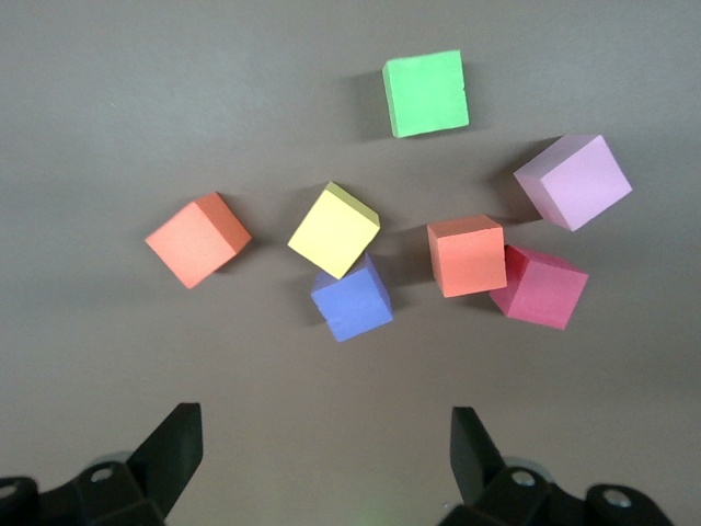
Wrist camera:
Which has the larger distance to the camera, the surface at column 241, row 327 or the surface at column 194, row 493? The surface at column 194, row 493
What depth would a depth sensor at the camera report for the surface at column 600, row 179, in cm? 36.3cm
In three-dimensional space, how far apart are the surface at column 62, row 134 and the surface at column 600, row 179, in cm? 50.4cm
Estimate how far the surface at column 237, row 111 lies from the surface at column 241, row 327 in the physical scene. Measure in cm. 22.9cm
